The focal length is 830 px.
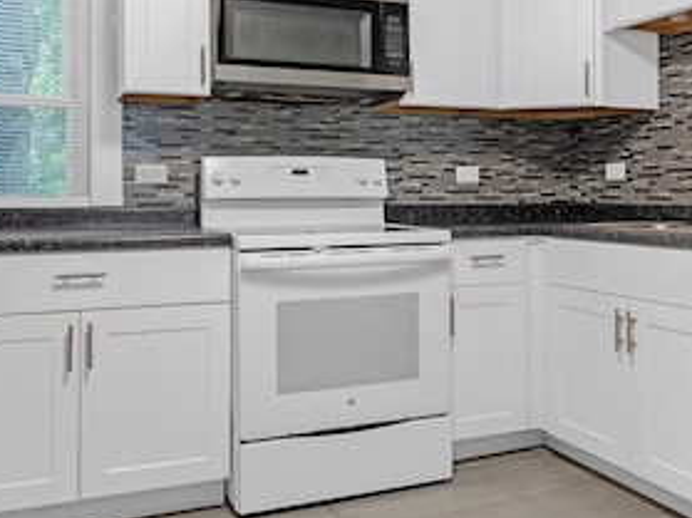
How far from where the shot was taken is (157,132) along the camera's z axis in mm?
3348

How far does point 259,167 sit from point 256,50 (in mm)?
493

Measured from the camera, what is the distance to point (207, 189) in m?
3.28

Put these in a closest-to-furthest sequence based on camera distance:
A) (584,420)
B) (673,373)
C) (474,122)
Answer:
(673,373) → (584,420) → (474,122)

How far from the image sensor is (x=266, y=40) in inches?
120

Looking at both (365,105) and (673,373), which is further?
(365,105)

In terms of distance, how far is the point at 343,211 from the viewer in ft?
11.5

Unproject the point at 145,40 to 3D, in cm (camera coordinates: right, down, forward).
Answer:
(-73, -80, 300)

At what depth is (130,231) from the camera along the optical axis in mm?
2983

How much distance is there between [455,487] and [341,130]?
1539mm

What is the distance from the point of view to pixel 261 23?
3.04m

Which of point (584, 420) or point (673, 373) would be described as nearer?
point (673, 373)

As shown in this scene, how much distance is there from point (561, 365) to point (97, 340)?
5.55 ft

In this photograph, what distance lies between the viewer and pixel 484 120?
12.7ft

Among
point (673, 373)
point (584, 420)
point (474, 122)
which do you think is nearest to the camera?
point (673, 373)

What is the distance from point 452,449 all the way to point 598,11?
74.1 inches

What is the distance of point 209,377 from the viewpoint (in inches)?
111

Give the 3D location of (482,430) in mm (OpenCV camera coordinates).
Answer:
(533, 649, 3251)

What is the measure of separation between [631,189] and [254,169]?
67.6 inches

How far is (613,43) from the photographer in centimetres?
337

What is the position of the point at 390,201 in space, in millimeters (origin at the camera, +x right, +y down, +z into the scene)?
(205, -263, 3697)

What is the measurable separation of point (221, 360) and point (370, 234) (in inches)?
26.1

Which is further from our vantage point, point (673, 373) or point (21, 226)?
point (21, 226)
